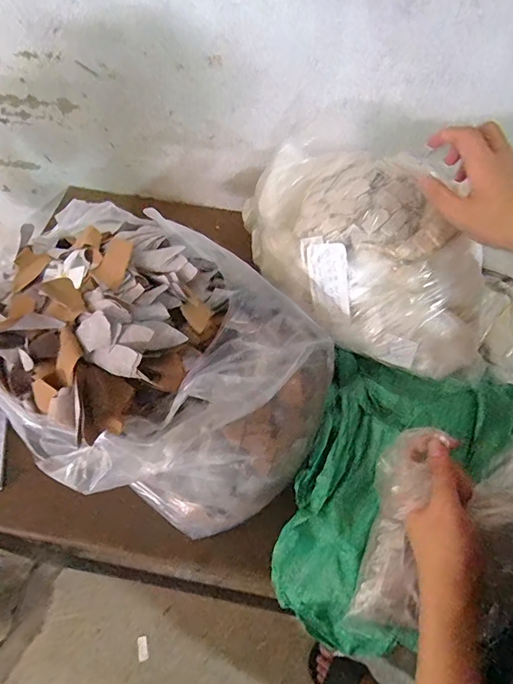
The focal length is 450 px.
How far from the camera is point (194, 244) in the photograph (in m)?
0.506

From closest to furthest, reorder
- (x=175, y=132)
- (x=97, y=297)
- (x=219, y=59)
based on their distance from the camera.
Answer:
(x=97, y=297) < (x=219, y=59) < (x=175, y=132)

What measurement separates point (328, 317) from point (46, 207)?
2.953ft

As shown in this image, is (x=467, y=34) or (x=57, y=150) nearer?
(x=467, y=34)

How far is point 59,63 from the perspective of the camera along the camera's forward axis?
81.8cm

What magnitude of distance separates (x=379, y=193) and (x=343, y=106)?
14.98 inches

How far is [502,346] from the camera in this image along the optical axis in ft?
1.993

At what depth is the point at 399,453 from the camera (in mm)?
416

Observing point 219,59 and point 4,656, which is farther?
point 4,656

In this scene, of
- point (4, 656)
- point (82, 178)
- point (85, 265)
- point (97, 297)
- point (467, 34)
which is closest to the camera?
point (97, 297)

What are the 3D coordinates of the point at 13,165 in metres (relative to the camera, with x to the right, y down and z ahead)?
(-0.567, -0.411, 1.042)

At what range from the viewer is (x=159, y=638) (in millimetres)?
1242

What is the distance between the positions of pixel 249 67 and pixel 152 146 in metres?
0.269

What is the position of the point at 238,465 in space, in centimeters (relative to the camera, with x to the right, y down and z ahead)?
(-1.9, 13.4, 49.0)

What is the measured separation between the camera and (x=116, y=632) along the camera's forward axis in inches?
48.63

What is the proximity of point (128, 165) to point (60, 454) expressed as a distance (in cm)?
70.1

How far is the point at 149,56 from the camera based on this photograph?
783 millimetres

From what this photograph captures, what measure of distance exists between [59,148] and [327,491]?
91.0 cm

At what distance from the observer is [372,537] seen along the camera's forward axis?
480 mm

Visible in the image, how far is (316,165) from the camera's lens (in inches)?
22.51

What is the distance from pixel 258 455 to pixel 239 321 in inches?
5.85

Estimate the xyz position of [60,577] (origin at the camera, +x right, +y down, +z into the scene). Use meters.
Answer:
(-0.542, 0.652, 1.259)

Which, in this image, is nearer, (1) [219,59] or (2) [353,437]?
(2) [353,437]
